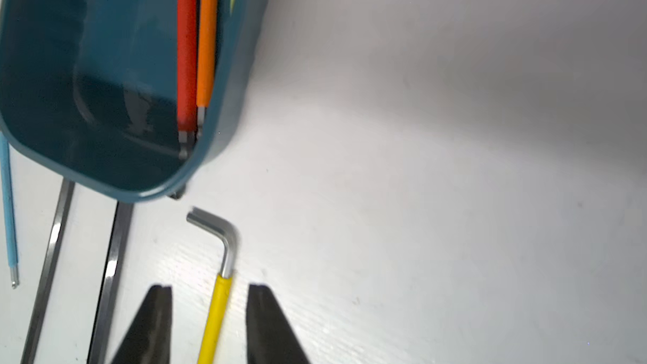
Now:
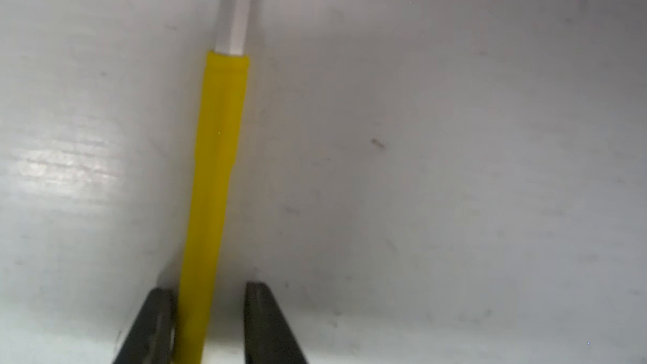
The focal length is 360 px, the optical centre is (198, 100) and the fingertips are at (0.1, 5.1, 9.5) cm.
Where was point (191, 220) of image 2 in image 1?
[207, 321]
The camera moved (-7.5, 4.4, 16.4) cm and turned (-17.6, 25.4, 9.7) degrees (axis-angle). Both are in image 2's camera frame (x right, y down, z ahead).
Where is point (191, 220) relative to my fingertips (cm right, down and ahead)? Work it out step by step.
Same point in image 1: (207, 321)
Lens distortion: small, but non-square pixels can throw off triangulation
Depth ≈ 7.5 cm
Right of the camera ≈ -0.1 cm
Down from the camera ≈ 2.3 cm
From the fingertips = (right, down, depth) − fingertips = (-0.1, 2.3, 7.5) − (0.1, 5.1, 9.5) = (-0.2, -2.8, -2.0) cm
Would the fingertips close on that exact spot? no
